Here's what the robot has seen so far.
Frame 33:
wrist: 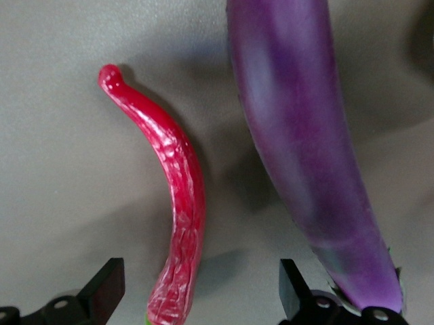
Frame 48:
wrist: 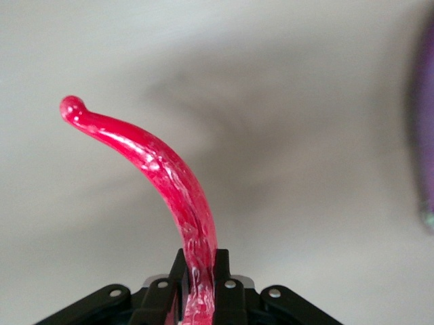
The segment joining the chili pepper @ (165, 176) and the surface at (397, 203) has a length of 9.3 inches.
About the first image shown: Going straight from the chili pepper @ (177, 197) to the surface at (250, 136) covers 2.0 inches.
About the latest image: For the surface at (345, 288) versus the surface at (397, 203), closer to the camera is the surface at (397, 203).
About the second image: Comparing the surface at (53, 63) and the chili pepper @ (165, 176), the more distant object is the surface at (53, 63).
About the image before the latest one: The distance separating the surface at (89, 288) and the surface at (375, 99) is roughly 6.5 inches.
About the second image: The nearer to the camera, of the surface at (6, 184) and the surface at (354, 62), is the surface at (354, 62).
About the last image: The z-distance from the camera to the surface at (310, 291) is 11.9 inches.
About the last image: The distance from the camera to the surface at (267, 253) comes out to 10.8 inches.
